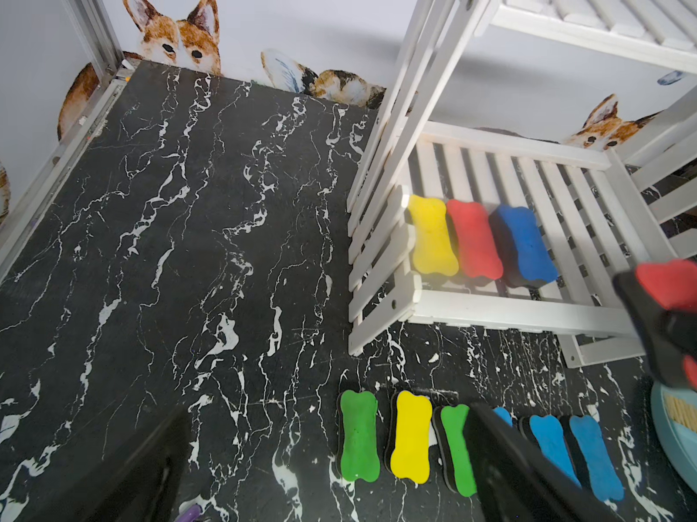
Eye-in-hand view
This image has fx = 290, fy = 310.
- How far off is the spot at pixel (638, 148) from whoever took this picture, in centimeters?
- Around 34 cm.
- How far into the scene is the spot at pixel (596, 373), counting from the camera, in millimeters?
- I'd estimate 400 mm.
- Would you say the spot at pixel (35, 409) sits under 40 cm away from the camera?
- yes
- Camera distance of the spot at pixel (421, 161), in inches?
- Maybe 12 in.
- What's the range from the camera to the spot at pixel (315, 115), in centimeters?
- 50 cm or so.
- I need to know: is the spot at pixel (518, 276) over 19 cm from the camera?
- yes
